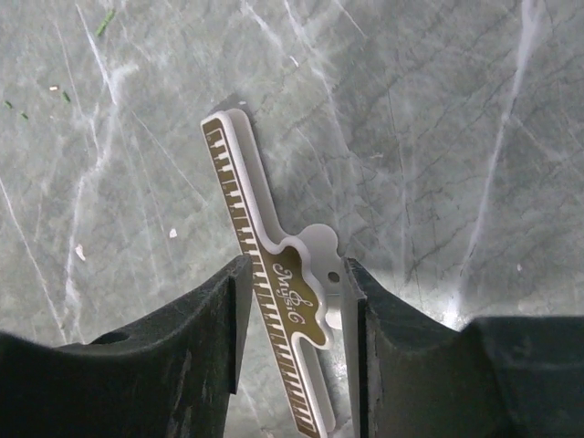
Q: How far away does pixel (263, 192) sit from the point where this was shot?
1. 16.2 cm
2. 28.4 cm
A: 1. 16.2 cm
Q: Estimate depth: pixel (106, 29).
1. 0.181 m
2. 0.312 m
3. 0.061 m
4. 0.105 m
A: 1. 0.181 m
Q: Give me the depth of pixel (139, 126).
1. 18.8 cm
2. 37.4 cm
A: 1. 18.8 cm
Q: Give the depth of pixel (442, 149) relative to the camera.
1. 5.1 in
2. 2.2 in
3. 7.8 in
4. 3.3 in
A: 1. 5.1 in
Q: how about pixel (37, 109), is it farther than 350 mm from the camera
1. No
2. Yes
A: 1. No
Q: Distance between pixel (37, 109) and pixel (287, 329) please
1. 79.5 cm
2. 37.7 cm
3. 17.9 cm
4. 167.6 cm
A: 3. 17.9 cm
